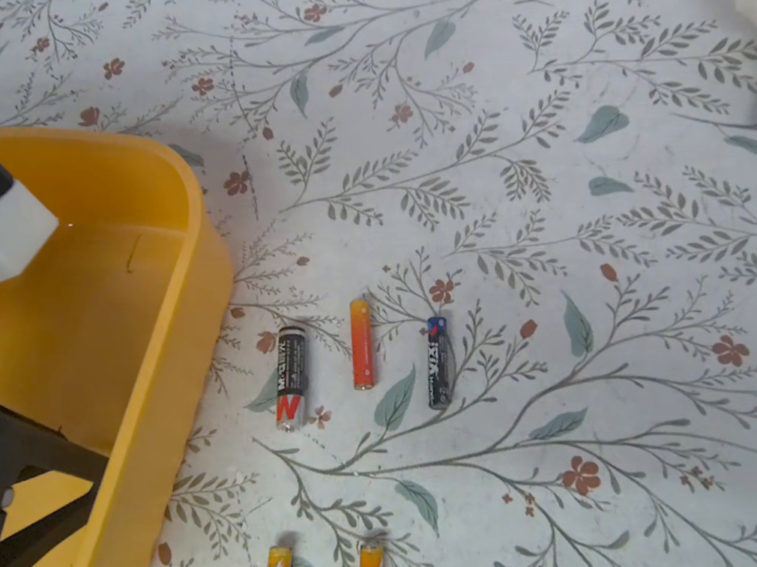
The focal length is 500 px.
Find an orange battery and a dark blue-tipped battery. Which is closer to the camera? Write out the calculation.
Orange battery: pixel (369, 553), depth ≈ 22.1 cm
Dark blue-tipped battery: pixel (439, 372), depth ≈ 24.3 cm
Depths: 22.1 < 24.3
Answer: orange battery
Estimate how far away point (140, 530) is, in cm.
21.9
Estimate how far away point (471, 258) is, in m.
0.27
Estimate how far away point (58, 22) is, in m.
0.38
